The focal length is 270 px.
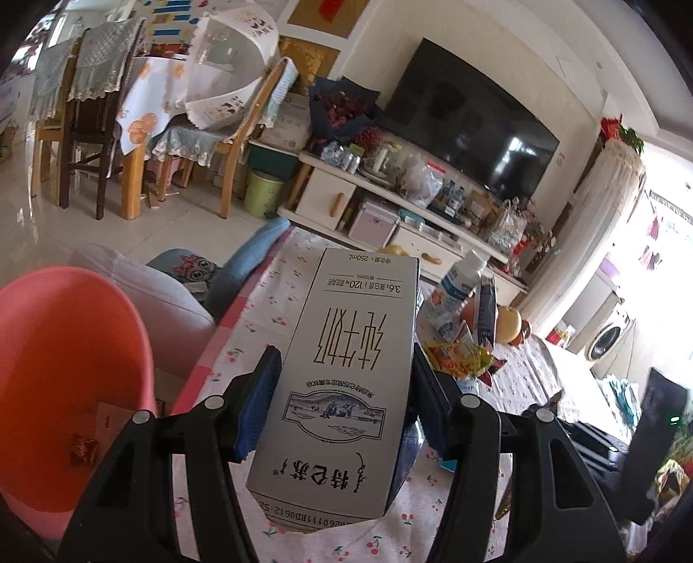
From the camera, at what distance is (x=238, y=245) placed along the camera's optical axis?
1.189m

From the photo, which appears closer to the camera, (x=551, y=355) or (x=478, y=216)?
(x=551, y=355)

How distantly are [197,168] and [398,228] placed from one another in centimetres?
137.4

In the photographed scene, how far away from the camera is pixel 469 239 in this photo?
1.490m

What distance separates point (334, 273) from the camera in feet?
0.410

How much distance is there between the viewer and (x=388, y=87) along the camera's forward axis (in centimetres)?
126.4

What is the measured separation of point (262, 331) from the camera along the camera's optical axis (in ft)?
0.908

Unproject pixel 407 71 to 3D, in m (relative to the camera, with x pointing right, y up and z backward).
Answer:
(0.379, 1.244, -1.161)

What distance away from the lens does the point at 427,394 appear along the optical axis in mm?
81

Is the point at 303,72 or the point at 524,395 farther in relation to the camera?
the point at 303,72

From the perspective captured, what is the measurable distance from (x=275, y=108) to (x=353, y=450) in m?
1.476

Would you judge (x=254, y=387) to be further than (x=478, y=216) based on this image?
No

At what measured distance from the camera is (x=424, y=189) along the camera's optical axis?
4.370 feet

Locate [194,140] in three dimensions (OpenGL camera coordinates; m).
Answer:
(-0.720, 0.691, -1.007)

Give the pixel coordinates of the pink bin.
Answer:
(65,381)

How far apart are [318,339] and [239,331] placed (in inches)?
7.33

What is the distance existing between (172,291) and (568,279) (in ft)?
7.029

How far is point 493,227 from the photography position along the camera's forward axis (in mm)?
1497

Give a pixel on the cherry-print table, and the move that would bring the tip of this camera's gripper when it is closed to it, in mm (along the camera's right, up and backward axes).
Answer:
(277, 277), offset (-90, 42, -233)

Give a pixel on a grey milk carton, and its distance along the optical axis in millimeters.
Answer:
(342, 381), 95 millimeters
